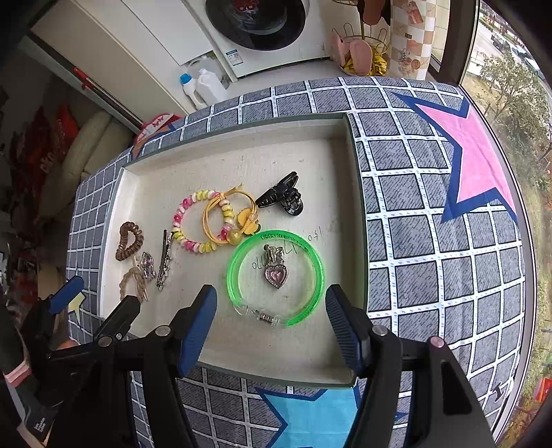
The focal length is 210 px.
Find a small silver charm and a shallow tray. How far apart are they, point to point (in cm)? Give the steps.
Small silver charm: pixel (275, 273), depth ~ 16.5 cm
Shallow tray: pixel (302, 353), depth ~ 15.0 cm
Difference in the image plane ~ 6.9 cm
Depth difference = 16.5 - 15.0 = 1.5 cm
Total distance = sqrt(difference in the image plane**2 + depth difference**2) = sqrt(6.9**2 + 1.5**2) = 7.1 cm
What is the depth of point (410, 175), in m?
0.155
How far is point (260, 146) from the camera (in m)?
0.205
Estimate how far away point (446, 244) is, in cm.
13.3
